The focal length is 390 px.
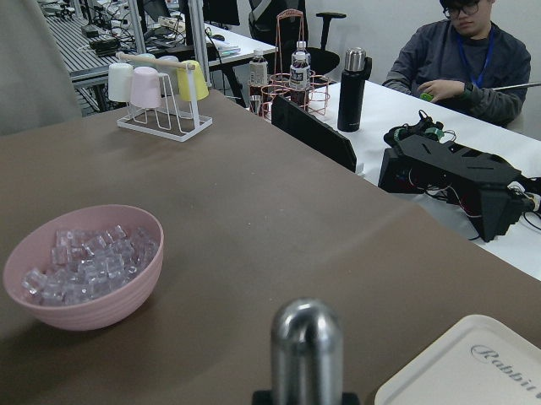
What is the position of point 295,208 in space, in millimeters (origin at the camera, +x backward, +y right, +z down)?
(-742, 45, 14)

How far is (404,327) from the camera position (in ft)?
1.700

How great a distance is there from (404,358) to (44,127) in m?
1.054

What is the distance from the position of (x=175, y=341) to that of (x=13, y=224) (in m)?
0.432

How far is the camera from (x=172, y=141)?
0.984 meters

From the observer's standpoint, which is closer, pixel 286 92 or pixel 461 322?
pixel 461 322

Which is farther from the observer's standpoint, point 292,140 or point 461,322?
point 292,140

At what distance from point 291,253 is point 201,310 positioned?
0.172m

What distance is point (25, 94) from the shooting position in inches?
59.01

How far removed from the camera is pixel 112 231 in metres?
0.600

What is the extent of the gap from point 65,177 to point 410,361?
765 millimetres

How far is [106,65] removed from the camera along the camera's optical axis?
5.483ft

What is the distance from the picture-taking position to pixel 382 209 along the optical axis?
733mm

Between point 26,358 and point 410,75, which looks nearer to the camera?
point 26,358

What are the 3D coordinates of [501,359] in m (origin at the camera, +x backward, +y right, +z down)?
(-0.474, 0.280, 0.193)

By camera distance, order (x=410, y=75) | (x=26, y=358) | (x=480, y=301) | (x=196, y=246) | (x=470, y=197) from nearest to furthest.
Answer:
(x=26, y=358), (x=480, y=301), (x=196, y=246), (x=470, y=197), (x=410, y=75)

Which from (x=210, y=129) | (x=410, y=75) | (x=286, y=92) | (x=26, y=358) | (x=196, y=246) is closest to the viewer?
(x=26, y=358)

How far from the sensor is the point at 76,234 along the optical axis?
583mm

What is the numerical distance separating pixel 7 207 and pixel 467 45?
1.713 m

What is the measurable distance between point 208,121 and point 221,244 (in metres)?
0.493

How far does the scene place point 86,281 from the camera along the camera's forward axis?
0.512 metres

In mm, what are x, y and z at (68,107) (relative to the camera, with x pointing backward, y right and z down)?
(-1599, -829, -384)

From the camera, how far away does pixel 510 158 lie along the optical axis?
1.079 m
